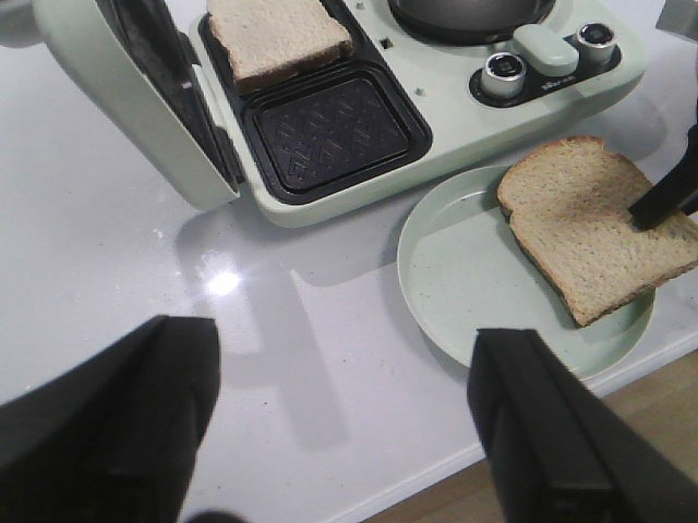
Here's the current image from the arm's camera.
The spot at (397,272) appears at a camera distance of 424 mm.
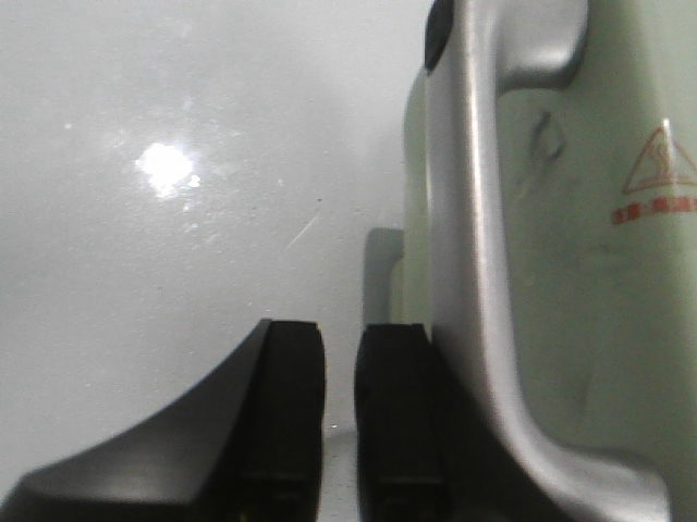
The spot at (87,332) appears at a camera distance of 292 mm.
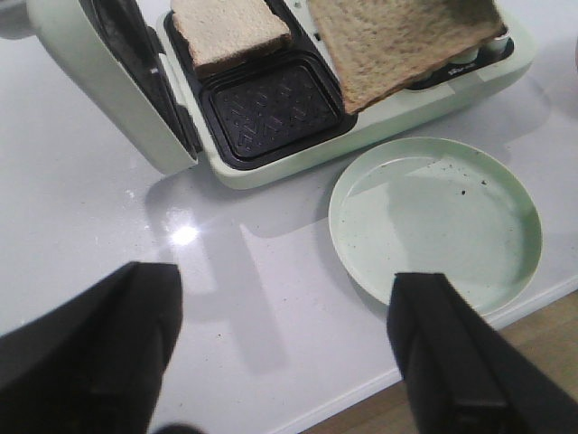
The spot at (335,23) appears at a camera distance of 338 mm.
